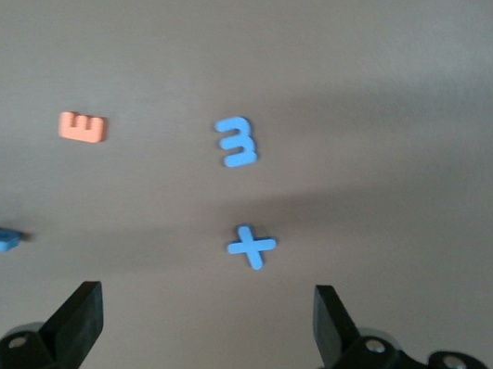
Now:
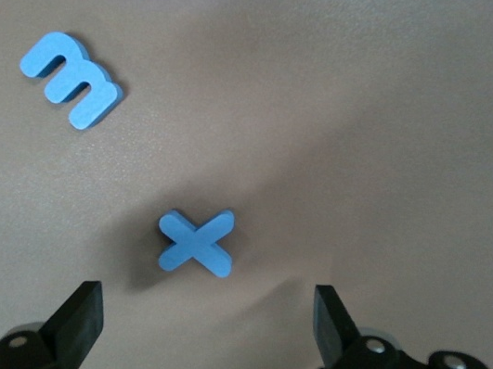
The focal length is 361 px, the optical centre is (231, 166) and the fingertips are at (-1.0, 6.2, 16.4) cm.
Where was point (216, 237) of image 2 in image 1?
[262, 248]
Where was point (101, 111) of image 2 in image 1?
[241, 163]
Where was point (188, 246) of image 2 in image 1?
[247, 246]
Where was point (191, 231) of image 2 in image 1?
[252, 240]
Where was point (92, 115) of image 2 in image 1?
[236, 163]
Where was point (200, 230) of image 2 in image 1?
[256, 241]
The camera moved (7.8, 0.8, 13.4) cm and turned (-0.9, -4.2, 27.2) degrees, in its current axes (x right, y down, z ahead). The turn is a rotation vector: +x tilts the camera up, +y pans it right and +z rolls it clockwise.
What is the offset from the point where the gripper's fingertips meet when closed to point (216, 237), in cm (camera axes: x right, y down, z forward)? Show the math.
Match in image 1: (262, 248)
Lens distortion: small
With the camera's turn undone = (262, 248) rotated by (0.9, 4.2, -27.2) degrees = (321, 214)
Disparity in x = 321 - 216 = 105 px
Pixels from centre = 321 - 231 = 90 px
Depth = (focal length · move right - pixels from centre · move ahead) / disparity = (361 · 7.8 - 90 · 13.4) / 105 = (2815.8 - 1206) / 105 = 1609.8 / 105 = 15.3 cm
Right of the camera = (x - centre x) · depth / focal length = (216 - 231) · 15.3 / 361 = -0.6 cm
Down from the camera = (y - centre y) · depth / focal length = (237 - 166) · 15.3 / 361 = 3.0 cm
From the fingertips = (right, down, depth) - fingertips = (-0.6, 3.0, 15.3) - (-1.0, 6.2, 16.4) = (0.4, -3.2, -1.1) cm
Is that point where the fingertips would close? no
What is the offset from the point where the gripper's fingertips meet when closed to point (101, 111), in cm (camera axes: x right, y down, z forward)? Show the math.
Match in image 1: (241, 163)
Lens distortion: small
With the camera's turn undone = (241, 163) rotated by (0.9, 4.2, -27.2) degrees = (263, 147)
Disparity in x = 263 - 101 = 162 px
Pixels from centre = 263 - 231 = 32 px
Depth = (focal length · move right - pixels from centre · move ahead) / disparity = (361 · 7.8 - 32 · 13.4) / 162 = (2815.8 - 428.8) / 162 = 2387 / 162 = 14.7 cm
Right of the camera = (x - centre x) · depth / focal length = (101 - 231) · 14.7 / 361 = -5.3 cm
Down from the camera = (y - centre y) · depth / focal length = (111 - 166) · 14.7 / 361 = -2.2 cm
From the fingertips = (right, down, depth) - fingertips = (-5.3, -2.2, 14.7) - (-1.0, 6.2, 16.4) = (-4.3, -8.4, -1.7) cm
Is that point where the fingertips would close? no
